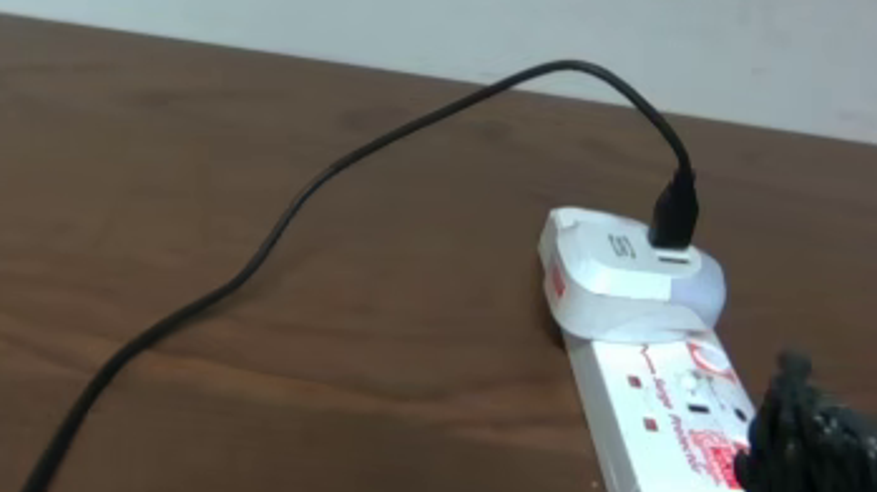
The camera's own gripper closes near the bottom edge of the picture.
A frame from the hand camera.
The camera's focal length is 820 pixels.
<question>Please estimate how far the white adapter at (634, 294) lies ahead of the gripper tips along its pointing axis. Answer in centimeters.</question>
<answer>20.6 cm</answer>
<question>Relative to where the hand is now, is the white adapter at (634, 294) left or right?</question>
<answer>Right</answer>
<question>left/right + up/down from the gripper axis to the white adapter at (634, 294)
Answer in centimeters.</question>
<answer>12.4 cm to the right; 10.8 cm down</answer>
